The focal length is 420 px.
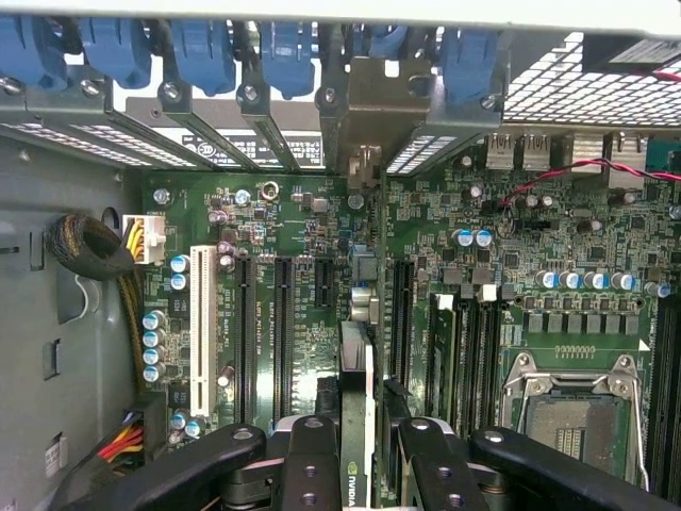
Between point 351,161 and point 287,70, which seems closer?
point 287,70

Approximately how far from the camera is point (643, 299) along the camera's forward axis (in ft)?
0.730

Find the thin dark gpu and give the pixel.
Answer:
[358,398]

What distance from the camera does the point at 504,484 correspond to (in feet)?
0.300

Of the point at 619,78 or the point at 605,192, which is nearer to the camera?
the point at 619,78

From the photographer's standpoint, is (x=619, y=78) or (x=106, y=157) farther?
(x=106, y=157)

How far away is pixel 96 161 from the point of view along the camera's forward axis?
0.589 feet

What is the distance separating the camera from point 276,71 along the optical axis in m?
0.096

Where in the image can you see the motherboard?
(271, 229)

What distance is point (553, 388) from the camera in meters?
0.224

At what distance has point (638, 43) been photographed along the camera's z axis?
0.250ft

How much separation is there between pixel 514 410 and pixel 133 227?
0.215 m

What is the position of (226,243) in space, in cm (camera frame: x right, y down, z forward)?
(-5.7, -0.9, 21.2)

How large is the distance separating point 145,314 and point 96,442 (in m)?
0.062

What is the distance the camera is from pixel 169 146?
6.12 inches

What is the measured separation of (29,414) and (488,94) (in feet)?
0.607

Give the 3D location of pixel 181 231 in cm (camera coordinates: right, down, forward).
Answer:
(-8.2, -1.5, 21.6)

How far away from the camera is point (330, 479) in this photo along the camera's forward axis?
7.9 cm

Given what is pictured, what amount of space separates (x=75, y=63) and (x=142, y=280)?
0.132 metres
